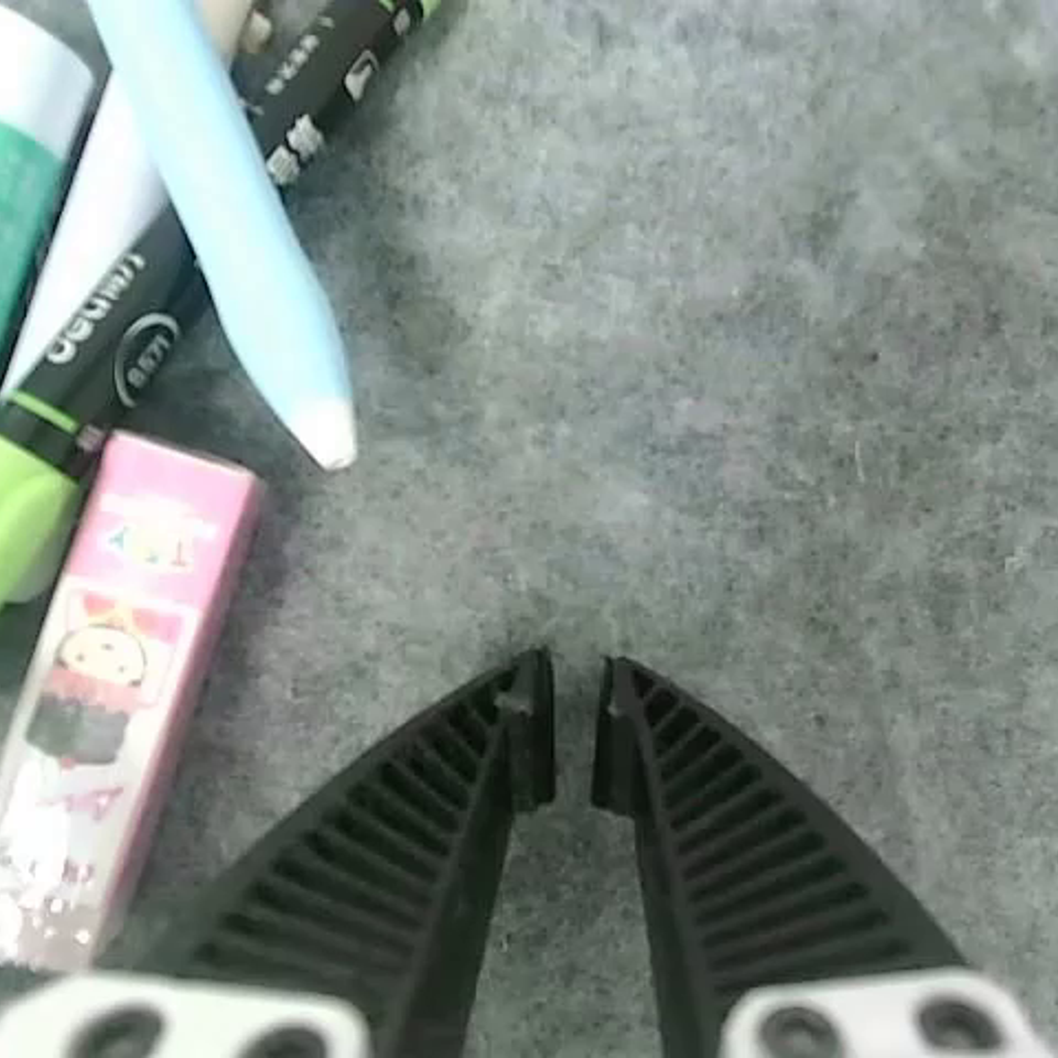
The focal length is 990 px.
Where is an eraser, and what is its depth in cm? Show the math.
Position in the image: (100, 684)
Opposite edges: (18, 964), (193, 455)
Span in the image = √((193 − 18)² + (964 − 455)²) = 538 px
Physical span ≈ 6.2 cm
Depth = focal length × physical span ÷ span in the image = 990 × 6.2 ÷ 538 = 11.4 cm
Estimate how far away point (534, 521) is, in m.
0.138
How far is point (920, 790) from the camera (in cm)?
14.4
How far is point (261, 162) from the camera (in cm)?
12.1
